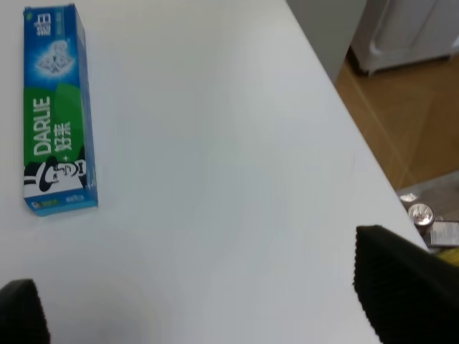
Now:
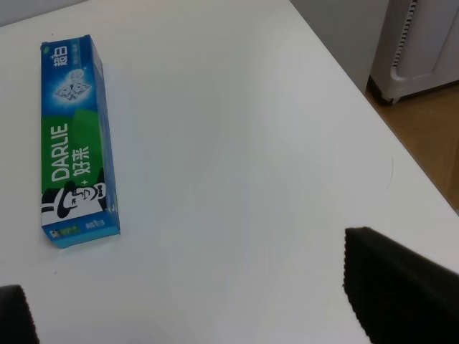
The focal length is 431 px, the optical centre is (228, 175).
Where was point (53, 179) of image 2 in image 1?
[35, 153]
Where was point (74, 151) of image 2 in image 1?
[56, 126]
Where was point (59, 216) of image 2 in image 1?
[41, 189]
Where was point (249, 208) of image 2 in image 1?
[218, 191]
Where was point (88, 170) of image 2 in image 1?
[69, 146]
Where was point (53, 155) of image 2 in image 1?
[35, 129]
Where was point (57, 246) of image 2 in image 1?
[38, 214]
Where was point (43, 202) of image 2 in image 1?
[25, 174]
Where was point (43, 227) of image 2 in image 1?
[25, 199]
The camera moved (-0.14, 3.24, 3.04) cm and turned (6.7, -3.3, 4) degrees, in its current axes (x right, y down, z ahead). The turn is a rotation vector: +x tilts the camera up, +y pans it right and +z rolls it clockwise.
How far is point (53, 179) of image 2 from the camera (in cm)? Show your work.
Match in image 1: (35, 153)
Lens distortion: small
Corrected for the turn = (35, 153) rotated by (-6.7, 3.3, -4) degrees = (64, 216)
Disparity in y = 216 - 179 = 37 px
Pixels from centre = 216 - 175 = 41 px
Depth = (focal length * move down - pixels from centre * move ahead) / disparity = (431 * 3.24 - 41 * 3.04) / 37 = (1396.44 - 124.64) / 37 = 1271.8 / 37 = 34.4 cm
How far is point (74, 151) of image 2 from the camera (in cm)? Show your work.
Match in image 1: (56, 126)
Lens distortion: small
Corrected for the turn = (56, 126) rotated by (-6.7, 3.3, -4) degrees = (84, 188)
Disparity in y = 188 - 151 = 37 px
Pixels from centre = 188 - 175 = 13 px
Depth = (focal length * move down - pixels from centre * move ahead) / disparity = (431 * 3.24 - 13 * 3.04) / 37 = (1396.44 - 39.52) / 37 = 1356.92 / 37 = 36.7 cm
